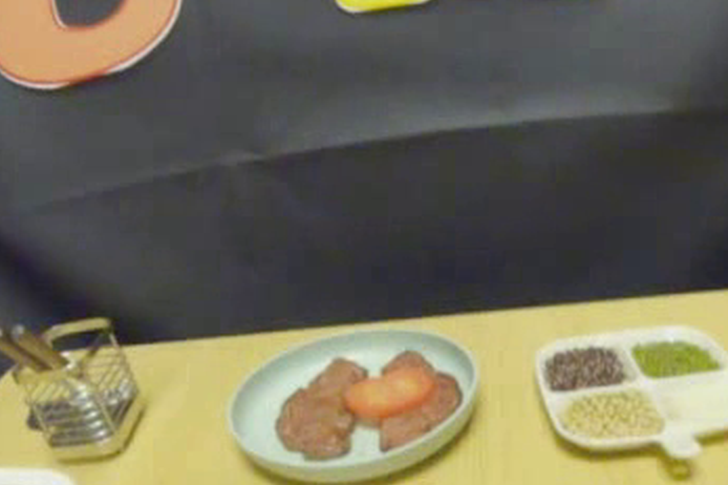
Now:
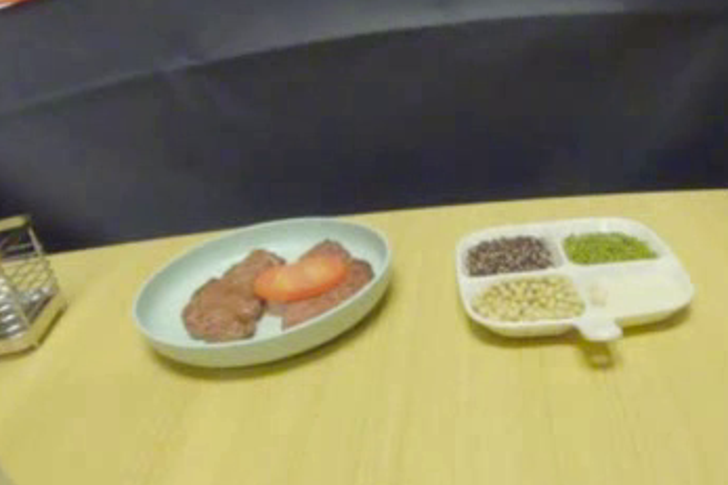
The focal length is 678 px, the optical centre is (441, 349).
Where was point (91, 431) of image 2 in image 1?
out of view
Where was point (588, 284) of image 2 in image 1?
[662, 398]
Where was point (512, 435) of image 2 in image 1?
out of view
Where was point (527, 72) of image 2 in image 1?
[583, 171]
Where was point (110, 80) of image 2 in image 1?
[171, 171]
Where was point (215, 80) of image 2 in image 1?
[279, 176]
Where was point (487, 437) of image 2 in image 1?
out of view
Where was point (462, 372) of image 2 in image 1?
out of view
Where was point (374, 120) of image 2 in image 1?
[436, 219]
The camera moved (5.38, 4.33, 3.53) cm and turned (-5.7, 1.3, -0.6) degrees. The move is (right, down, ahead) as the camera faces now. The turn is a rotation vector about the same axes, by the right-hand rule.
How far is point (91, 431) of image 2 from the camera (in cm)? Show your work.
In image 1: out of view, so can't triangulate
Depth by eye ≈ 38.6 cm
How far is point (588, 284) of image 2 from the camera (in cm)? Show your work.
In image 1: (662, 398)
Lens distortion: too large to triangulate
Depth by eye ≈ 46.1 cm
